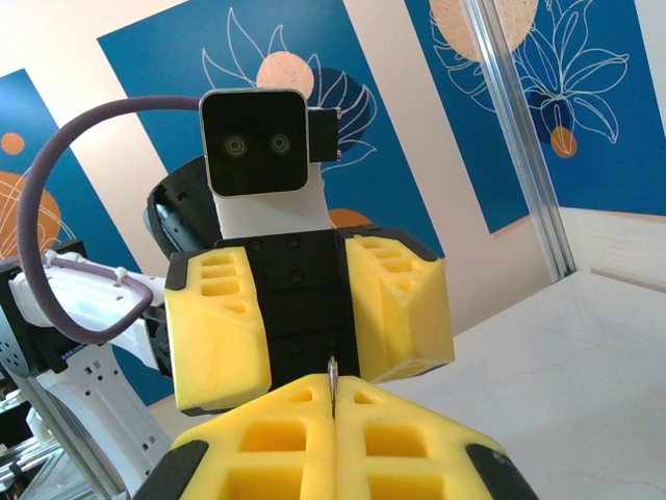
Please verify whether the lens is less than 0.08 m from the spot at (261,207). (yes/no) no
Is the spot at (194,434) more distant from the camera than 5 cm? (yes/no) yes
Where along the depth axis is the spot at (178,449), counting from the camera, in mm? 62 mm
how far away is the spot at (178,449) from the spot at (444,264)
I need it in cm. 82.4 cm
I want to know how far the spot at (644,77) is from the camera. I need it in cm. 55.2 cm
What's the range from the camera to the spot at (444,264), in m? 0.845 m
